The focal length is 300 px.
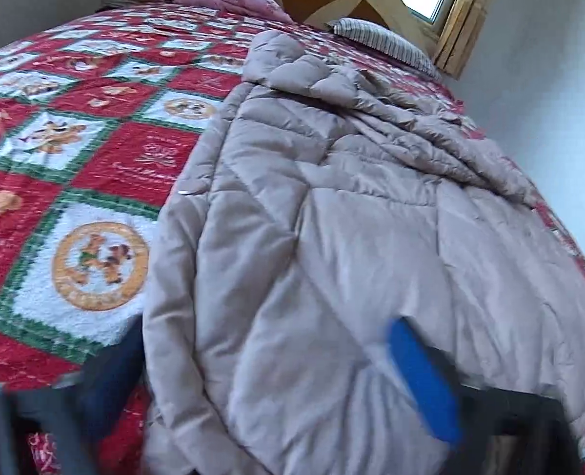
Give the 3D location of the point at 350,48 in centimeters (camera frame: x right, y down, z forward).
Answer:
(28.7, -87.5, 118.6)

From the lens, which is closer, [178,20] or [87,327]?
[87,327]

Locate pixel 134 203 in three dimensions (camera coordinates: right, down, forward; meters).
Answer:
(-0.086, -0.019, 0.148)

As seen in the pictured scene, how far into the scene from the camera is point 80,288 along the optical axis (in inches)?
4.02

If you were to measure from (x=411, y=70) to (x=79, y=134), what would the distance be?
1.628 m

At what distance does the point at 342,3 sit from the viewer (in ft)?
4.488

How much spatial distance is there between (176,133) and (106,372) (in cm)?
19.7

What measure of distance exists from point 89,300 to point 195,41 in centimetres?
54.2

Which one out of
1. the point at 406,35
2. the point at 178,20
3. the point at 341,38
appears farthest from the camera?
the point at 406,35

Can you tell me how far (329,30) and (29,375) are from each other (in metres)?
1.839

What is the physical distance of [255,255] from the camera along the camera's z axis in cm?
11.2

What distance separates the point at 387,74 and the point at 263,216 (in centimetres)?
102.3

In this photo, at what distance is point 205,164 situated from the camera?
151mm

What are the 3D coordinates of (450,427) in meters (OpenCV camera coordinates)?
(0.043, 0.050, 0.060)

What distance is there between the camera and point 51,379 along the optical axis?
0.072 metres

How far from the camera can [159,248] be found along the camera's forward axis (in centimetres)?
10.2

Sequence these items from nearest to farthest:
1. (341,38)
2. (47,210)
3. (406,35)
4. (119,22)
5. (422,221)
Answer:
(47,210) → (422,221) → (119,22) → (341,38) → (406,35)

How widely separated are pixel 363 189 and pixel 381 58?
150.9cm

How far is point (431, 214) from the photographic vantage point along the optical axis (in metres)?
0.193

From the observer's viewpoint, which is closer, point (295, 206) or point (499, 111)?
point (295, 206)

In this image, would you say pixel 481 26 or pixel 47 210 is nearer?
pixel 47 210

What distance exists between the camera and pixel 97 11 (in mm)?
1050

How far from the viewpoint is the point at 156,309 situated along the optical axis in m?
0.088
